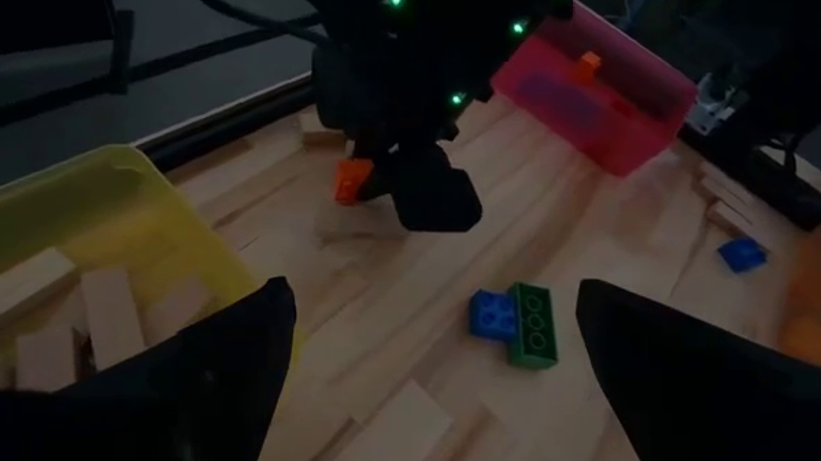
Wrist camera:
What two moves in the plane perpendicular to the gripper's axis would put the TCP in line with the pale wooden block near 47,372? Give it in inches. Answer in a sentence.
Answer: The gripper should go 7.8 inches to the left and 3.9 inches down.
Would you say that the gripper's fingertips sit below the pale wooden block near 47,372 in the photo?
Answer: No.
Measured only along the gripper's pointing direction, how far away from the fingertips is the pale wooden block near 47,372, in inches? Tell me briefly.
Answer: Looks like 3.8 inches.
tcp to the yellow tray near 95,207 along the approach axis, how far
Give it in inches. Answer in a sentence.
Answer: The yellow tray near 95,207 is 7.6 inches ahead.
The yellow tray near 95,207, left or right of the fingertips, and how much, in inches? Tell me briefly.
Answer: 8.8 inches to the left or so.
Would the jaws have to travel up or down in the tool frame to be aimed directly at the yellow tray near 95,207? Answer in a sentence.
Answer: In the gripper's frame, the vertical direction toward the yellow tray near 95,207 is down.
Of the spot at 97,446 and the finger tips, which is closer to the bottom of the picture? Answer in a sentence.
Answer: The spot at 97,446 is nearer the bottom of the picture than the finger tips.
